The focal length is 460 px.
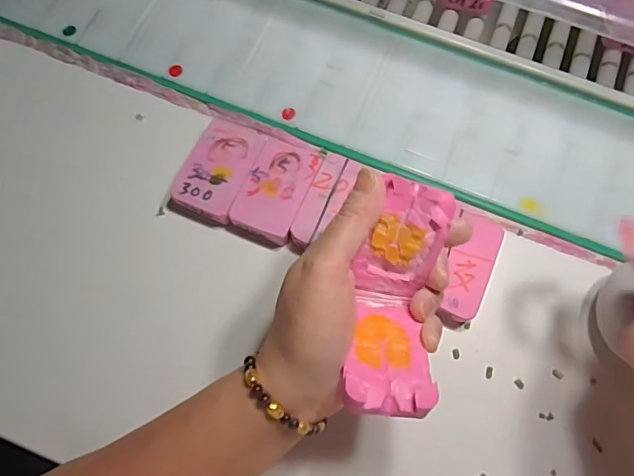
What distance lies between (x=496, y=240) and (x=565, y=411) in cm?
12.0

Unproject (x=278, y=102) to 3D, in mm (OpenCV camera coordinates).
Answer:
(-30, -105, 355)

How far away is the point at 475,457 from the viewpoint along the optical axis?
0.289 m

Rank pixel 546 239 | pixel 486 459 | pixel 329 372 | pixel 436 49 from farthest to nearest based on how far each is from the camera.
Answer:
pixel 436 49 > pixel 546 239 > pixel 486 459 > pixel 329 372

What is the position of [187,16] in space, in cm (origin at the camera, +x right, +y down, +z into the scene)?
(-10.4, -17.9, 37.4)

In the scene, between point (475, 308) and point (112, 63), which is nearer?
point (475, 308)

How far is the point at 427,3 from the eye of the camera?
0.392 m

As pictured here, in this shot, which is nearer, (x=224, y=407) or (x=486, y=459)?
(x=224, y=407)

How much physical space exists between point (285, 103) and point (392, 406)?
237mm

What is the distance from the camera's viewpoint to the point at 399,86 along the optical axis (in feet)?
1.163

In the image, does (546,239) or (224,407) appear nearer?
(224,407)

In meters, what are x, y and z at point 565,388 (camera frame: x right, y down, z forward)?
(0.166, 0.100, 0.300)

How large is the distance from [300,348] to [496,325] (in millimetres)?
161

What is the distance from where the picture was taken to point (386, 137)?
34.6 cm

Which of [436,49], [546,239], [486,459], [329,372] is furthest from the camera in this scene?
[436,49]

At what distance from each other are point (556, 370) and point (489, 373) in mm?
46

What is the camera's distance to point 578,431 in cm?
29.3

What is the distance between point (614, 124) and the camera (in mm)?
342

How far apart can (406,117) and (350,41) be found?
3.15 inches

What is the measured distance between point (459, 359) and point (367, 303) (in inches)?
3.72

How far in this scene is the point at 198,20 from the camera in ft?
1.225

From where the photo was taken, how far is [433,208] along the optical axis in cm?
23.9

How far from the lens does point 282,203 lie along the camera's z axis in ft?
1.051
